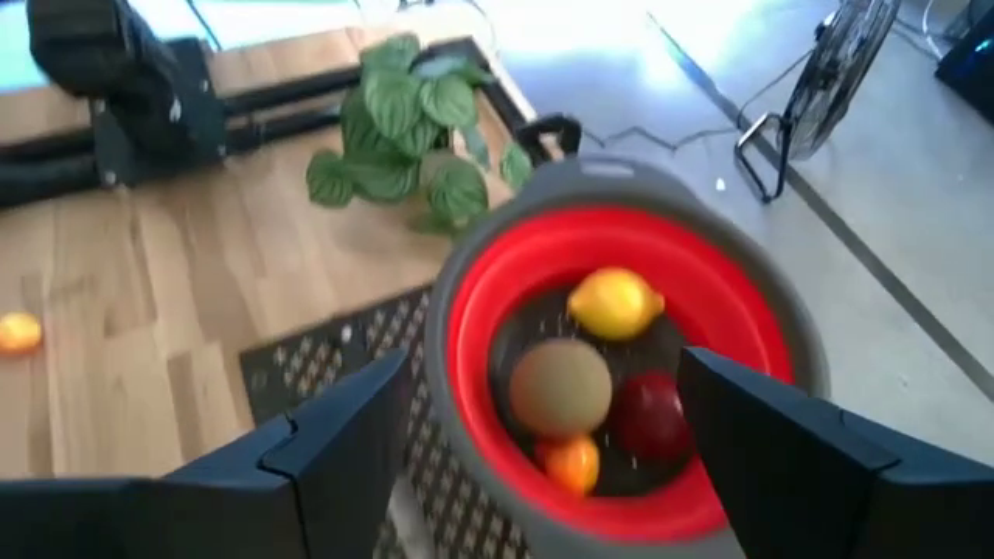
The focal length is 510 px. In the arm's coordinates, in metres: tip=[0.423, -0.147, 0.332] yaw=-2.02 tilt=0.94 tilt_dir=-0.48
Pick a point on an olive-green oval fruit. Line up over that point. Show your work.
Olive-green oval fruit: pixel (561, 378)
Spot straight below the gripper: (519, 483)
Error right in the picture ≈ 0.022 m
Error up in the picture ≈ 0.053 m
Picture right, in the arm's axes = (cos(yaw), sin(yaw)) = (cos(-2.02), sin(-2.02)) = (-0.434, -0.901)
Picture up, in the arm's axes = (-sin(yaw), cos(yaw)) = (0.901, -0.434)
Move = error right × picture right + error up × picture up = 0.022 × (-0.434, -0.901) + 0.053 × (0.901, -0.434) = (0.038, -0.043) m
Goal = tip + move = (0.423, -0.147) + (0.038, -0.043) = (0.461, -0.190) m
Distance to move = √(0.038² + (-0.043)²) = 0.057 m
Lined up before moving (within 0.02 m)? 0.057 ≥ 0.02, so no
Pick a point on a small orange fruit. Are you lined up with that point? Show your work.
Small orange fruit: pixel (570, 457)
Spot straight below the gripper: (519, 483)
Error right in the picture ≈ 0.028 m
Error up in the picture ≈ 0.020 m
Picture right, in the arm's axes = (cos(yaw), sin(yaw)) = (cos(-2.02), sin(-2.02)) = (-0.434, -0.901)
Picture up, in the arm's axes = (-sin(yaw), cos(yaw)) = (0.901, -0.434)
Move = error right × picture right + error up × picture up = 0.028 × (-0.434, -0.901) + 0.020 × (0.901, -0.434) = (0.006, -0.034) m
Goal = tip + move = (0.423, -0.147) + (0.006, -0.034) = (0.429, -0.181) m
Distance to move = √(0.006² + (-0.034)²) = 0.035 m
Lined up (within 0.02 m)? 0.035 ≥ 0.02, so no
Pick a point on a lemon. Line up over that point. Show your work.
Lemon: pixel (615, 303)
Spot straight below the gripper: (519, 483)
Error right in the picture ≈ 0.061 m
Error up in the picture ≈ 0.109 m
Picture right, in the arm's axes = (cos(yaw), sin(yaw)) = (cos(-2.02), sin(-2.02)) = (-0.434, -0.901)
Picture up, in the arm's axes = (-sin(yaw), cos(yaw)) = (0.901, -0.434)
Move = error right × picture right + error up × picture up = 0.061 × (-0.434, -0.901) + 0.109 × (0.901, -0.434) = (0.072, -0.102) m
Goal = tip + move = (0.423, -0.147) + (0.072, -0.102) = (0.495, -0.249) m
Distance to move = √(0.072² + (-0.102)²) = 0.125 m
Lined up before moving (within 0.02 m)? 0.125 ≥ 0.02, so no
